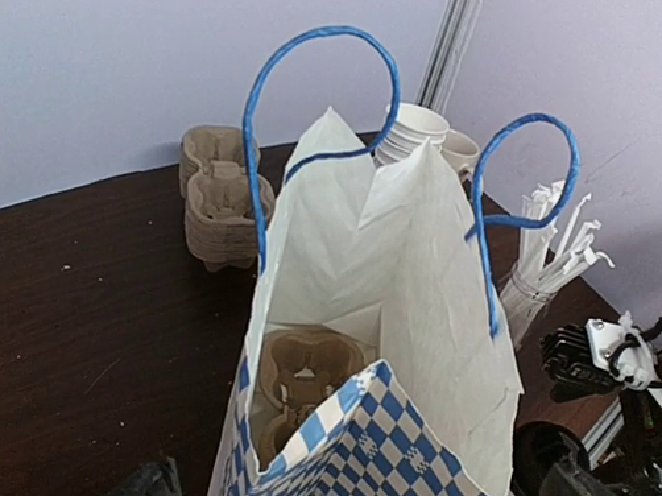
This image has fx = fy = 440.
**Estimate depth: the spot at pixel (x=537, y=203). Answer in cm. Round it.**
around 43 centimetres

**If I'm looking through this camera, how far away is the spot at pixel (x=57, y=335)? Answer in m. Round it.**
around 0.43 metres

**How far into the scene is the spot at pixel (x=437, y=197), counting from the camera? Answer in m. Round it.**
around 0.32 metres

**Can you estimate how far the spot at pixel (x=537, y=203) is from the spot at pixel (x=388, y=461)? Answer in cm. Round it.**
around 34 centimetres

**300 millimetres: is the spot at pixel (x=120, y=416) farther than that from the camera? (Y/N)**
Y

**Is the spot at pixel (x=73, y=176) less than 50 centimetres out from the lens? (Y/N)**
N

